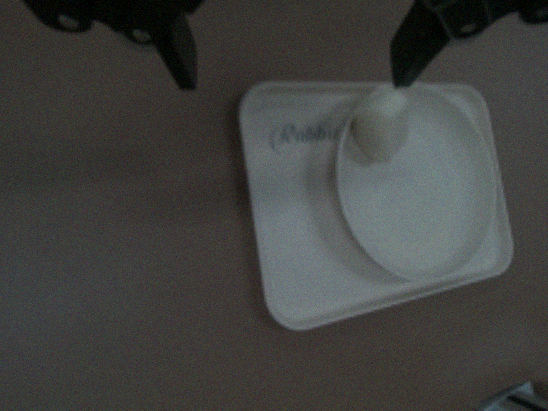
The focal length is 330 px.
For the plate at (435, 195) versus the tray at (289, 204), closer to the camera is the tray.
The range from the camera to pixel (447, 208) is 35.9 cm.
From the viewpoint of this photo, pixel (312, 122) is 32.0 cm away.
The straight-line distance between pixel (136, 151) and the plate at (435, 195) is 30.3 cm.
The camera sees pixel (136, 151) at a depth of 26.7 cm.
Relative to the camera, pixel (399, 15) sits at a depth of 37.5 cm.
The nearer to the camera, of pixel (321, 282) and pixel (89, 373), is pixel (89, 373).
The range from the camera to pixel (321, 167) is 31.8 cm.
